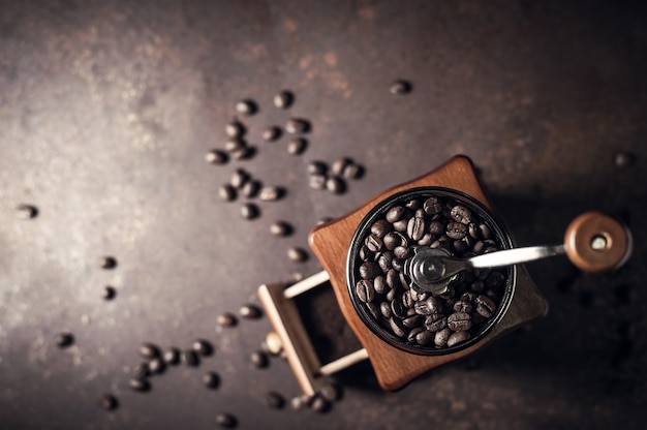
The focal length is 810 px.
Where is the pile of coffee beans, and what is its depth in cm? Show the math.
Pixel: (411, 302)
Opposite edges: (405, 198), (451, 345)
Span in pixels = √((451 - 405)² + (345 - 198)²) = 154 px
Actual span ≈ 8.0 cm
Depth = focal length · actual span / span in pixels = 810 · 8.0 / 154 = 42.1 cm
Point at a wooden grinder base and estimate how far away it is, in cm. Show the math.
Pixel: (378, 348)
Opposite edges: (356, 210), (471, 350)
Span in pixels = √((471 - 356)² + (350 - 210)²) = 181 px
Actual span ≈ 10.1 cm
Depth = focal length · actual span / span in pixels = 810 · 10.1 / 181 = 45.2 cm
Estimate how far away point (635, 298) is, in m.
0.566
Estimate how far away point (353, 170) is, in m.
0.579
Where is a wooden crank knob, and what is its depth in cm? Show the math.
Pixel: (596, 242)
Opposite edges: (564, 235), (630, 250)
Span in pixels = √((630 - 564)² + (250 - 235)²) = 68 px
Actual span ≈ 3.0 cm
Depth = focal length · actual span / span in pixels = 810 · 3.0 / 68 = 35.7 cm
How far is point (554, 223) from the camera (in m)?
0.574
